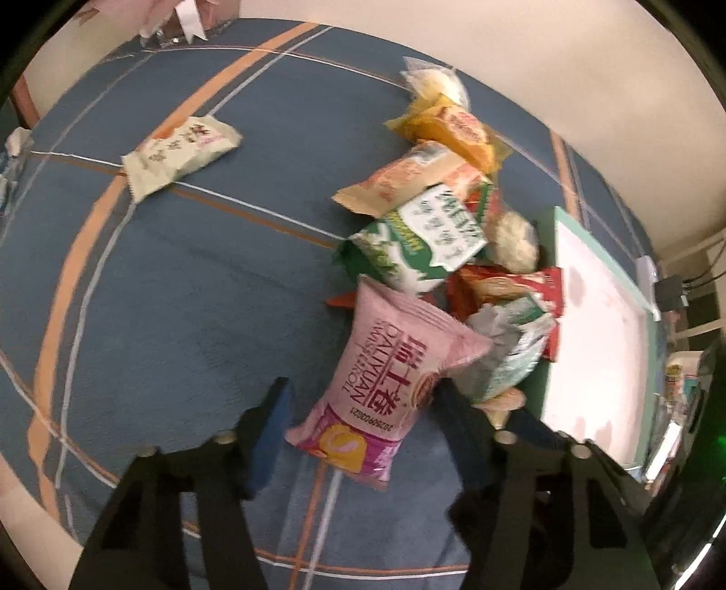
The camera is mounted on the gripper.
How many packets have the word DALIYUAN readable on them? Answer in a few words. Just one
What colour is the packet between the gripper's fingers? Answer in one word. Pink
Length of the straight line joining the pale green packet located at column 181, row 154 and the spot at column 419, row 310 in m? Around 0.194 metres
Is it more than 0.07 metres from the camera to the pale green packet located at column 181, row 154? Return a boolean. True
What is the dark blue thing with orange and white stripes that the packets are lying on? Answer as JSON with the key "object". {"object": "cloth"}
